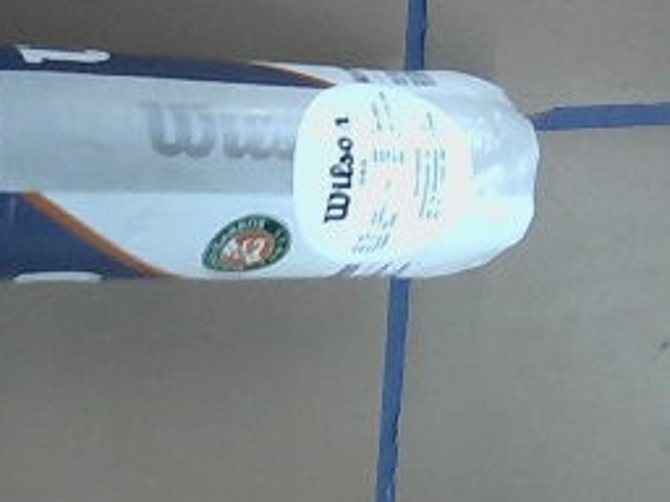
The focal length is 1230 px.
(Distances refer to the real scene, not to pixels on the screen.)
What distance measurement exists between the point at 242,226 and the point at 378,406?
0.521 ft

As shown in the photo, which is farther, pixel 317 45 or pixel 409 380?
pixel 409 380

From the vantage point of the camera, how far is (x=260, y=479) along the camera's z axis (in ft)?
1.649

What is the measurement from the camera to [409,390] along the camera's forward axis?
0.531 m

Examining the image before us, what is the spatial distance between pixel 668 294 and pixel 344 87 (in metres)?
0.246

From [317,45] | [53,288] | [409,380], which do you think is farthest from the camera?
[409,380]

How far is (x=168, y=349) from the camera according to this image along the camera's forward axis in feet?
1.538

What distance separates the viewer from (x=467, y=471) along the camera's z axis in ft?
1.824

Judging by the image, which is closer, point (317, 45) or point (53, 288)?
point (53, 288)

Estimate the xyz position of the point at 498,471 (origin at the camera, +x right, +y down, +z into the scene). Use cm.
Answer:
(7.5, 10.2, 56.6)

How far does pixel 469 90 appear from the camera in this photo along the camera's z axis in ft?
1.465

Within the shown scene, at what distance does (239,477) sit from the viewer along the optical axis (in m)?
0.497

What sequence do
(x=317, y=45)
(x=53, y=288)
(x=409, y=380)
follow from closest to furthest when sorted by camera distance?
(x=53, y=288) < (x=317, y=45) < (x=409, y=380)

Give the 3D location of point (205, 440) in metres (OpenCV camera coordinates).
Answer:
(-0.052, 0.076, 0.485)

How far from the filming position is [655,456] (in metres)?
0.614

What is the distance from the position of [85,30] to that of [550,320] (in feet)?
0.828

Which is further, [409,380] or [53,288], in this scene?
[409,380]

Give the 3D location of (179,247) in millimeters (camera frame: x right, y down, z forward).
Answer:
(-49, -1, 386)

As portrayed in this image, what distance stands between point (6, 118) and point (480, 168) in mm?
168

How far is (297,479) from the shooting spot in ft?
1.679

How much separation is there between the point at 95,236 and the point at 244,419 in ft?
0.487

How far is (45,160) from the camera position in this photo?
0.353 meters

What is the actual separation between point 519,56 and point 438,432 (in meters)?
0.164
